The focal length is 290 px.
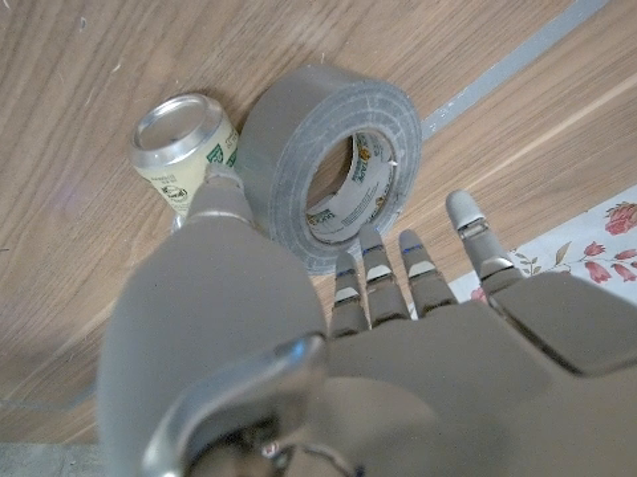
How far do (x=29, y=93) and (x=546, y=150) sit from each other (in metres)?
0.445

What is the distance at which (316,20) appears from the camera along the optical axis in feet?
0.652

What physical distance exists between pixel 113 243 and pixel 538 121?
1.412 ft

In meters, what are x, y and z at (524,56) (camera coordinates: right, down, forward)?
(0.166, -0.134, 0.238)

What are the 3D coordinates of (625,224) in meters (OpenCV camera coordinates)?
(0.382, -0.016, 0.363)

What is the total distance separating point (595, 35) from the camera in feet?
0.771

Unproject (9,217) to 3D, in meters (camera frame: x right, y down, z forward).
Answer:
(-0.268, -0.016, 0.261)

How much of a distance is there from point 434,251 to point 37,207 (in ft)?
1.398

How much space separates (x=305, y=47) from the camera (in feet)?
0.682

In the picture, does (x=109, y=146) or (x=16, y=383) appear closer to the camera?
(x=109, y=146)

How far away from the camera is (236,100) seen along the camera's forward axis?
225 mm

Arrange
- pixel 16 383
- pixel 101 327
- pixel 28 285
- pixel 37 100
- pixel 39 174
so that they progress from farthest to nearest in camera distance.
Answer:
1. pixel 16 383
2. pixel 101 327
3. pixel 28 285
4. pixel 39 174
5. pixel 37 100

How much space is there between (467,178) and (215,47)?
0.265 metres

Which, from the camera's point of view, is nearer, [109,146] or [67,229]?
[109,146]

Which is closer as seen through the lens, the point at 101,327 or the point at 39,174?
the point at 39,174

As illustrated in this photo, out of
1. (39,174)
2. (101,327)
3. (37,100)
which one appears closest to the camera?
(37,100)

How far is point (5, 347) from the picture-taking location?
1.279 feet

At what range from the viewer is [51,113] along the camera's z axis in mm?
210

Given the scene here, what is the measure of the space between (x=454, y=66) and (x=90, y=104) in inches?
10.62

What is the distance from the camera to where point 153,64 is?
0.201m

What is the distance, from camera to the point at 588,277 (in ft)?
1.186

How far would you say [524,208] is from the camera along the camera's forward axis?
37.0 cm

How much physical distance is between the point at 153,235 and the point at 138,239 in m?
0.016
